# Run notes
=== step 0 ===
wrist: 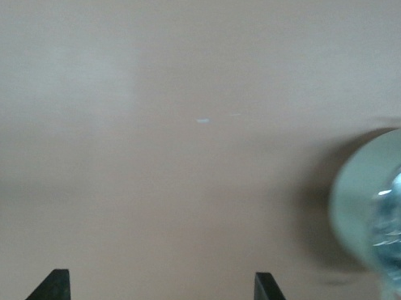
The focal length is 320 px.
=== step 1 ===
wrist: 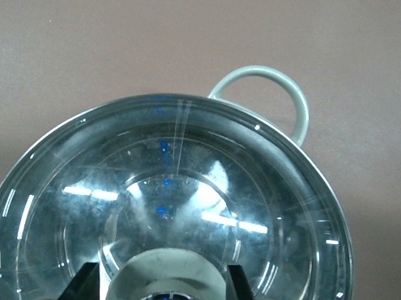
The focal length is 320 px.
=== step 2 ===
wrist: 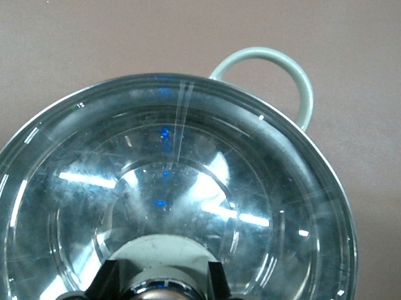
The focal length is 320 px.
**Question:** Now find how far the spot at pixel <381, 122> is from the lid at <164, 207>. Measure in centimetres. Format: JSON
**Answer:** {"value_cm": 26}

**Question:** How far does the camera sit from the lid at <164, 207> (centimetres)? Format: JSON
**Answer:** {"value_cm": 20}

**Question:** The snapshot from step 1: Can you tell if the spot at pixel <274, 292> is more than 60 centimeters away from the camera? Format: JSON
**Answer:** {"value": false}

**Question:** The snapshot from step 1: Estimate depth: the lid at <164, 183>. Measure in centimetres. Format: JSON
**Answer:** {"value_cm": 25}

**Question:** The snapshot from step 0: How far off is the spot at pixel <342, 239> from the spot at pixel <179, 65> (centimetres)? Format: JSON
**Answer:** {"value_cm": 40}

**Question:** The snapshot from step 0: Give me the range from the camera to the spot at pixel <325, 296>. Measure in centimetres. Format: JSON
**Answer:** {"value_cm": 59}

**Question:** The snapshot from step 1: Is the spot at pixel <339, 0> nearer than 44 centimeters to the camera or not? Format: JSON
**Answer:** {"value": true}

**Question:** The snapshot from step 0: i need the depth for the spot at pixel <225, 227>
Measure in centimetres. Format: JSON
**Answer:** {"value_cm": 57}

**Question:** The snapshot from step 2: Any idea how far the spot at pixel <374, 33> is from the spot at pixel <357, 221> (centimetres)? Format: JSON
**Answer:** {"value_cm": 20}

